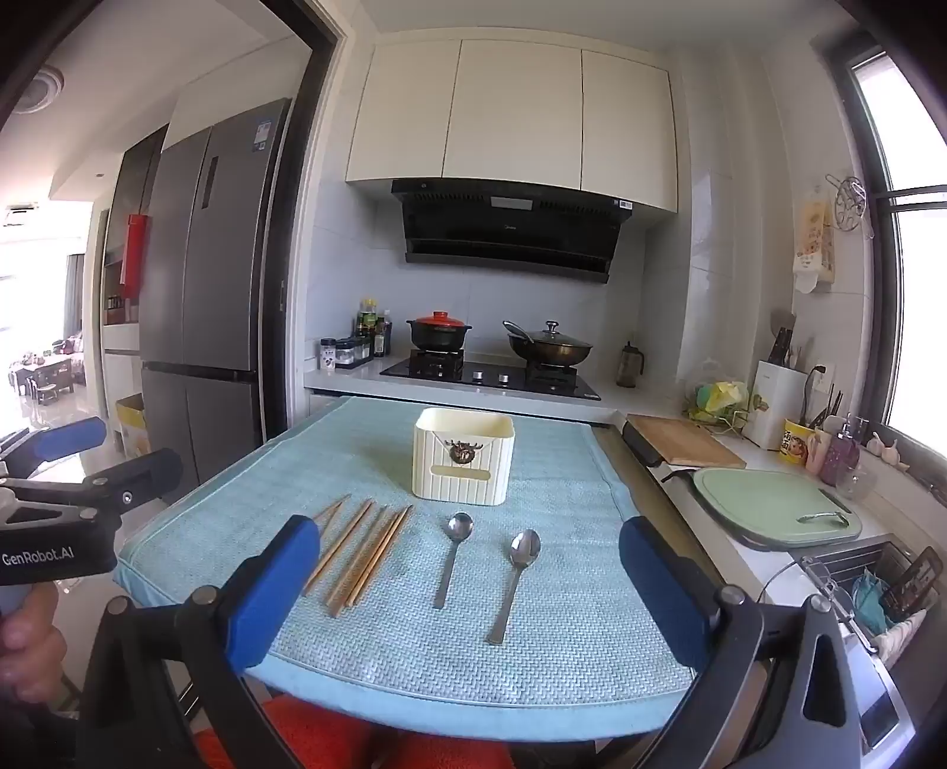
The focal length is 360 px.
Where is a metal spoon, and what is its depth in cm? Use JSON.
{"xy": [524, 548], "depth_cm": 46.7}
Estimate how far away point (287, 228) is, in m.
0.95
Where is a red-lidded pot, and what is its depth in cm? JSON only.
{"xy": [438, 332], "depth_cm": 130.9}
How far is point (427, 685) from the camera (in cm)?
26.6
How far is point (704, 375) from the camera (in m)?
1.03
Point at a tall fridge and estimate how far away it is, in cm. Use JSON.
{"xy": [199, 305], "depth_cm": 107.9}
